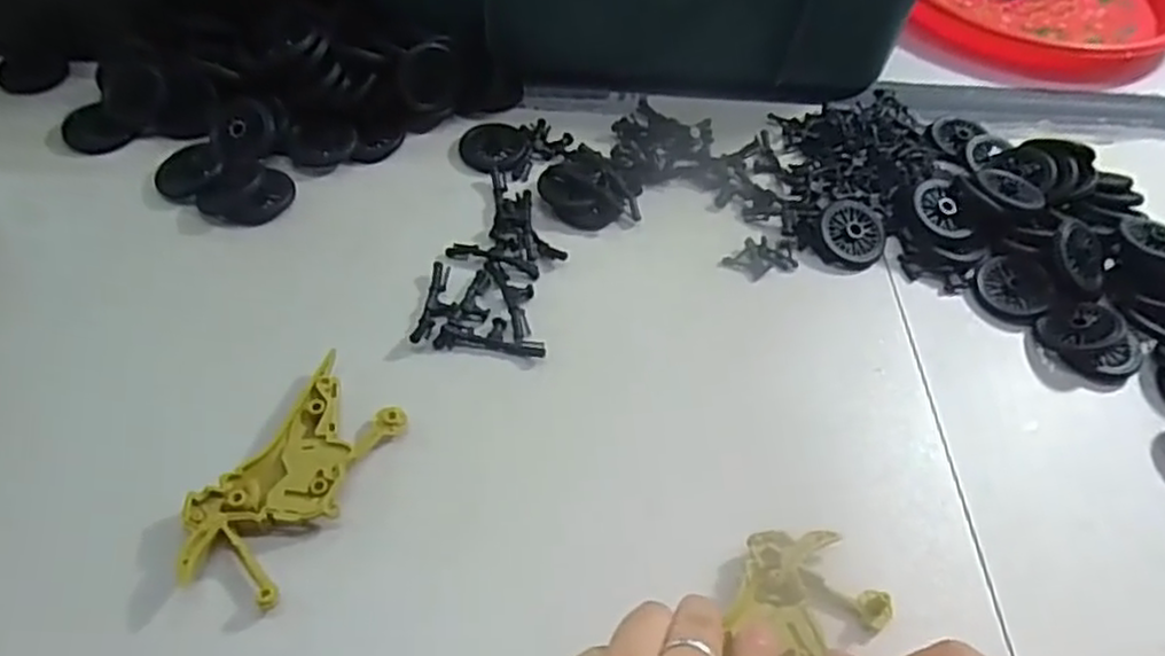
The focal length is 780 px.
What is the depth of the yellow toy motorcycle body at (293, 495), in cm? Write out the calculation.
Edges: (336, 354), (177, 570)
True size ~ 10.7 cm
Apparent size = sqrt((336 - 177)**2 + (570 - 354)**2) = 268 px
Distance = focal length * true size / apparent size = 780 * 10.7 / 268 = 31.1 cm
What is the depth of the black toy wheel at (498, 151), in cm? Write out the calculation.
Edges: (458, 148), (530, 148)
True size ~ 4.1 cm
Apparent size = 530 - 458 = 72 px
Distance = focal length * true size / apparent size = 780 * 4.1 / 72 = 44.4 cm
